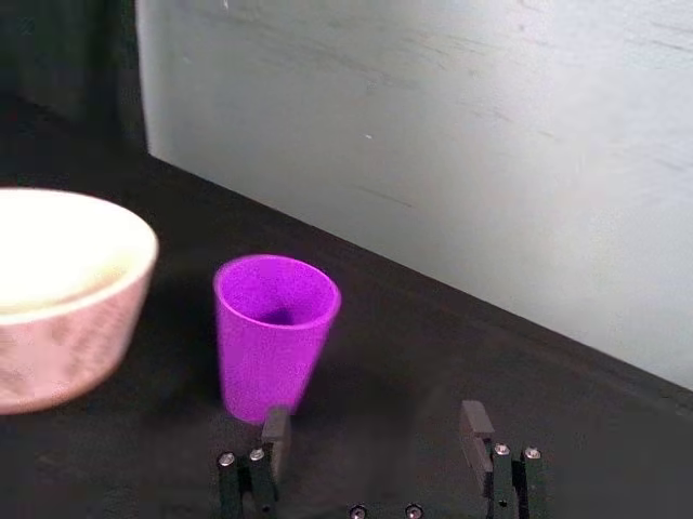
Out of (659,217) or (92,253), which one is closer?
(92,253)

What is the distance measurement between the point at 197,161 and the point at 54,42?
31.2cm

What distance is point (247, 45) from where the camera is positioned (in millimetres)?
762

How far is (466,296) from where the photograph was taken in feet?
1.365

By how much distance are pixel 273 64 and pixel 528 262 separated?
555 mm

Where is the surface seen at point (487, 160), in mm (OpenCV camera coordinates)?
(219, -154, 657)

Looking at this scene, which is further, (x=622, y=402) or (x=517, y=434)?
(x=622, y=402)

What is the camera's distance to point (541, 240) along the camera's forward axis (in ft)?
2.191

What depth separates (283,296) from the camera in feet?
0.834

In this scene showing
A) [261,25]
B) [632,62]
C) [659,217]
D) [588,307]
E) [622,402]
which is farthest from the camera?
[261,25]

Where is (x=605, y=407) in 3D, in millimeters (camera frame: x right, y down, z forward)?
(202, 114, 328)

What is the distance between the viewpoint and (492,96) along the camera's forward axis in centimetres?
62.0

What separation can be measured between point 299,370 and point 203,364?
9.3 cm

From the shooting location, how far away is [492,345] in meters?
0.362

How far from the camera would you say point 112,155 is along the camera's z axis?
1.727 ft

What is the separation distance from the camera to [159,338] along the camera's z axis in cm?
29.1

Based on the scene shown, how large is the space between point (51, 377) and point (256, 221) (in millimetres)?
276

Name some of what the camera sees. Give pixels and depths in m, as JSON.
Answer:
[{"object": "cup", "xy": [272, 334], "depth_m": 0.195}, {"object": "bowl", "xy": [66, 346], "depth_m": 0.196}]
